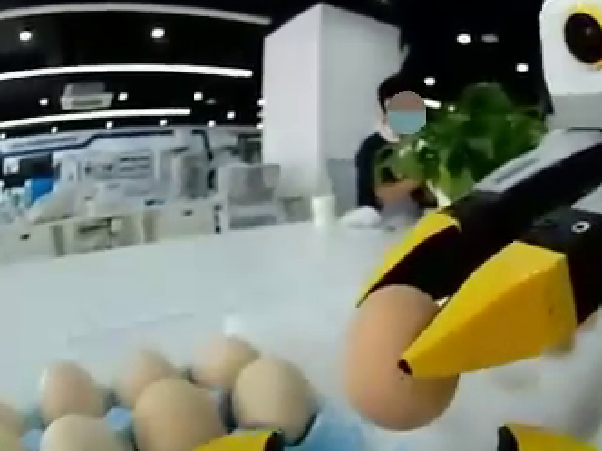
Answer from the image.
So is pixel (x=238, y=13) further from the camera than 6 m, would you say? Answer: No.
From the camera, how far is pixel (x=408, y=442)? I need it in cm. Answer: Around 15.7 cm.
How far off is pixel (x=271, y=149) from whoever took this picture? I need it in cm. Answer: Around 412.0 cm.
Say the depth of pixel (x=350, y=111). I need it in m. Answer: Around 3.585 m.
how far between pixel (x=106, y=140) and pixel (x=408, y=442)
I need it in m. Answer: Around 6.676 m.
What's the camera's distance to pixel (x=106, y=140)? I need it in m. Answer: Around 5.730 m.
